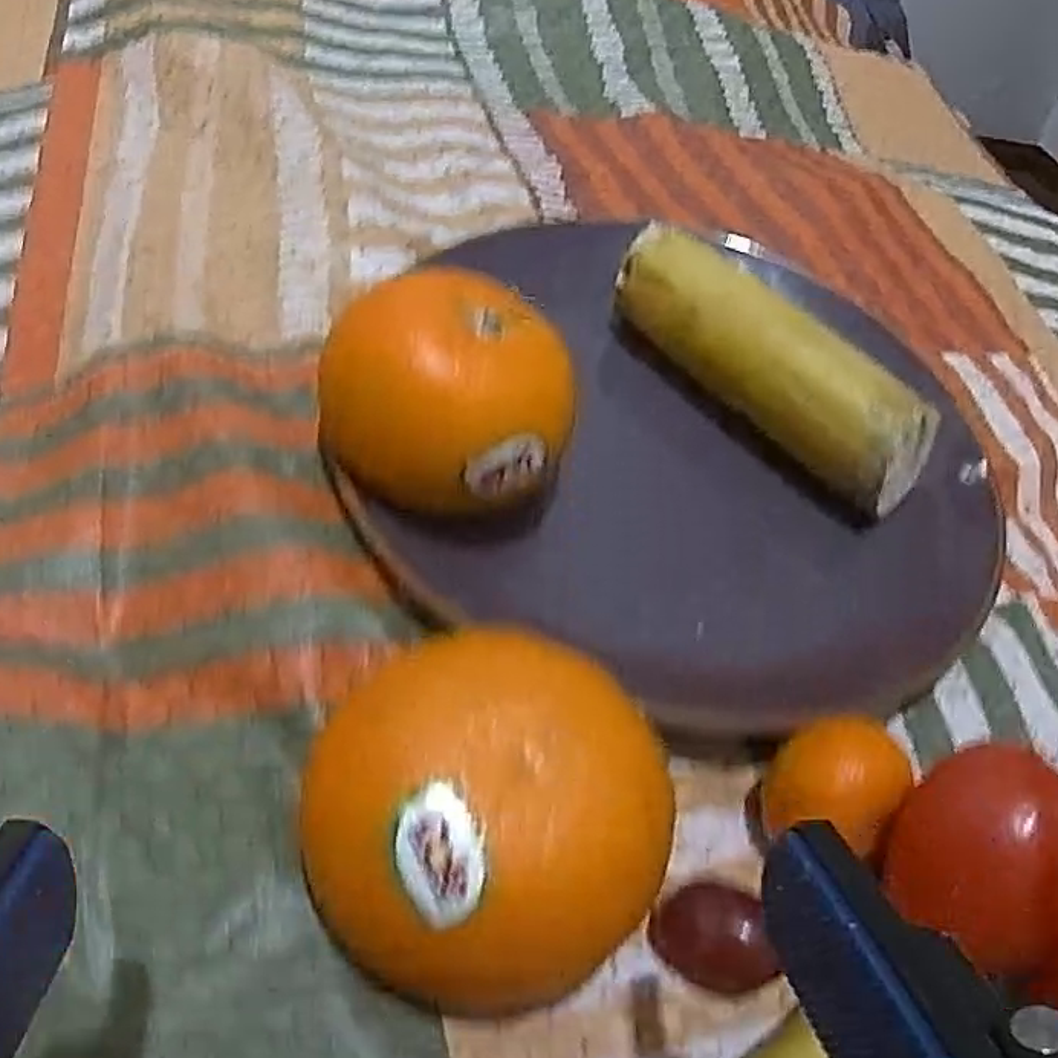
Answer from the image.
Someone wants to drag the dark purple plate seen at <687, 558> to the orange seen at <482, 792>. Do they drag it right or left in the picture?
=> left
Is the orange seen at <482, 792> broader than 8 cm? Return a boolean.
=> false
So to get the orange seen at <482, 792> to the dark purple plate seen at <687, 558>, are we moving it closer to the camera or farther from the camera?
=> farther
Which way, up or down in the image, would the orange seen at <482, 792> have to slide to end up at the dark purple plate seen at <687, 558>?
=> up
